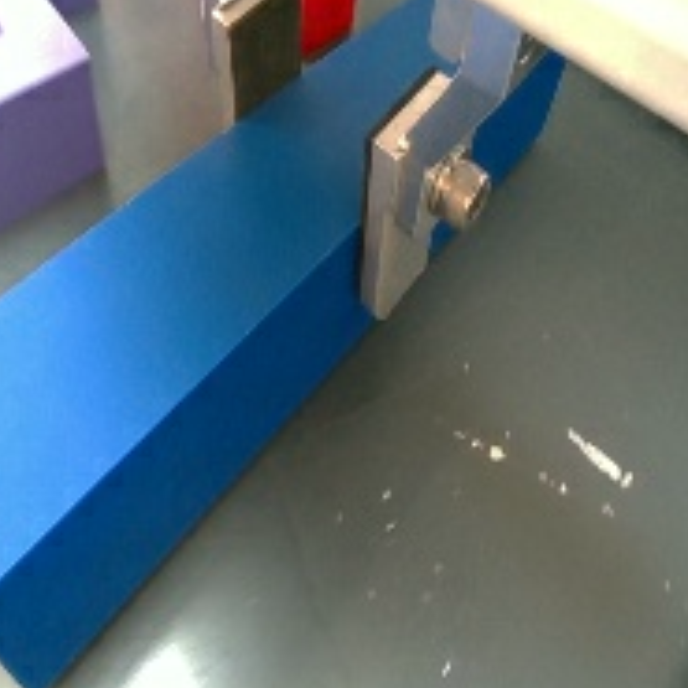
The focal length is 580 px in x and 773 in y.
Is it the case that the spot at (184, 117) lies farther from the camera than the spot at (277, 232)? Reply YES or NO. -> YES
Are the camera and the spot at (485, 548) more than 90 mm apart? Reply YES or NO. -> YES
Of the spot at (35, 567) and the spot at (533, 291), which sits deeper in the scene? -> Farther: the spot at (533, 291)
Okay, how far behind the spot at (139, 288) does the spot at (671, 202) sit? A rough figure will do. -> It's 104 mm deeper.
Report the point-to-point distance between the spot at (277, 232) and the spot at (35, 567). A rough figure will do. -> About 64 mm, straight-line.
